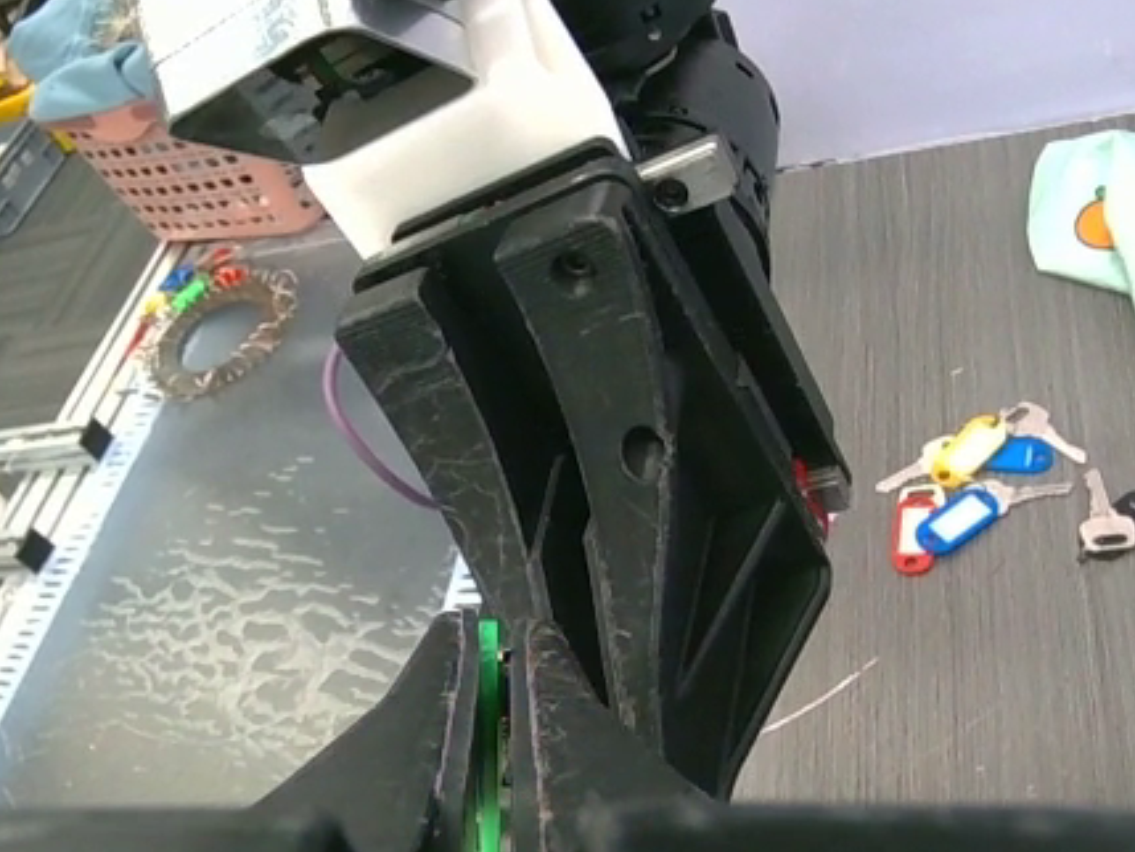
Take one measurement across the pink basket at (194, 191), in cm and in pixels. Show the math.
Actual size ≈ 23.1 cm
Opposite edges: (53, 122), (290, 233)
Apparent size = √((290 − 53)² + (233 − 122)²) = 262 px
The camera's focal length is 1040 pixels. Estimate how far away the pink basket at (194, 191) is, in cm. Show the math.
Depth = focal length × actual size ÷ apparent size = 1040 × 23.1 ÷ 262 = 91.7 cm
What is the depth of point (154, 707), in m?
0.692
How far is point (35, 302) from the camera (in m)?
2.908
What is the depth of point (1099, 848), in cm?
3.4
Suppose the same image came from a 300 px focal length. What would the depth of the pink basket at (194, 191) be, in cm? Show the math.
Depth = focal length × actual size ÷ apparent size = 300 × 23.1 ÷ 262 = 26.5 cm
